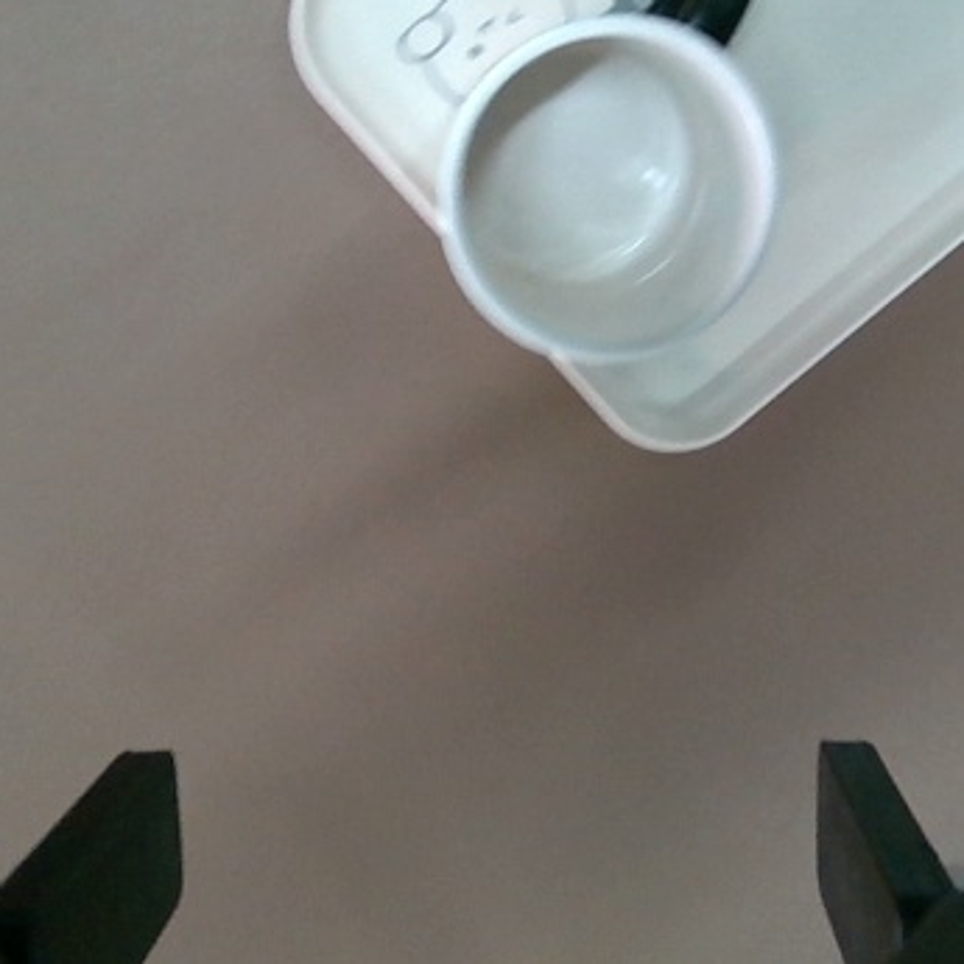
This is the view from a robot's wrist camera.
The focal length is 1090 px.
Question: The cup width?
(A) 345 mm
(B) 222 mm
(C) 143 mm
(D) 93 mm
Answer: D

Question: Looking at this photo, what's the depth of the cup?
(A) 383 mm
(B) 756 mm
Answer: A

